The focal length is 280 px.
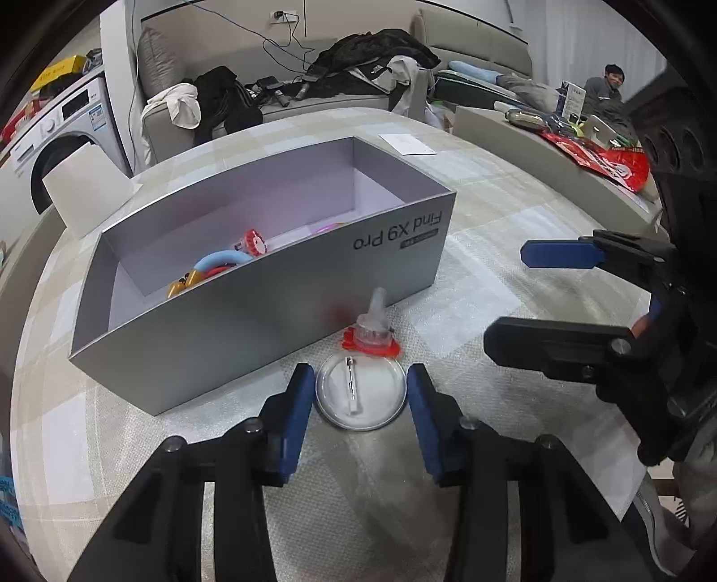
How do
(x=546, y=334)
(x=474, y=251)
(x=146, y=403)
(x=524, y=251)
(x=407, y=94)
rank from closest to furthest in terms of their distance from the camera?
(x=546, y=334), (x=146, y=403), (x=524, y=251), (x=474, y=251), (x=407, y=94)

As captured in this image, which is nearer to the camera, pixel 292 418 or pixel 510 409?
pixel 292 418

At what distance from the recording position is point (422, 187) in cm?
13.0

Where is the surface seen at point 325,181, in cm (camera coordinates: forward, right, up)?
(17.9, -2.3, 8.7)

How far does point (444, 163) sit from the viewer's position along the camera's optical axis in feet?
0.927

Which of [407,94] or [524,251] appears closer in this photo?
[524,251]

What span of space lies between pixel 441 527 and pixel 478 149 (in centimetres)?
43.0

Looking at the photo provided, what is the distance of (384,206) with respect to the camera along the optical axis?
170 millimetres

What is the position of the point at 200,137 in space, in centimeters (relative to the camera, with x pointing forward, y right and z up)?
(77.0, -59.5, 63.6)

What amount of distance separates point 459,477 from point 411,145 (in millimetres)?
366

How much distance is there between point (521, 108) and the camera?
0.379 metres

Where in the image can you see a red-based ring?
(371, 333)

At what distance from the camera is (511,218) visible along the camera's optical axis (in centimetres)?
21.6

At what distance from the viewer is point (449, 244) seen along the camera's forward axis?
189 mm

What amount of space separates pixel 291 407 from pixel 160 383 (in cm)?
6.6

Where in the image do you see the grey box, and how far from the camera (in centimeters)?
(250, 309), 9.8 centimeters

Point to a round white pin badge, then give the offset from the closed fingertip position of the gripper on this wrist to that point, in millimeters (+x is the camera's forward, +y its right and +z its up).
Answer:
(361,391), offset (-10, 1, -4)

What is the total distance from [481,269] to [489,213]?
8.1cm

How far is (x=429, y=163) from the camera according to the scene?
281mm

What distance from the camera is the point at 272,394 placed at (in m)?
0.122
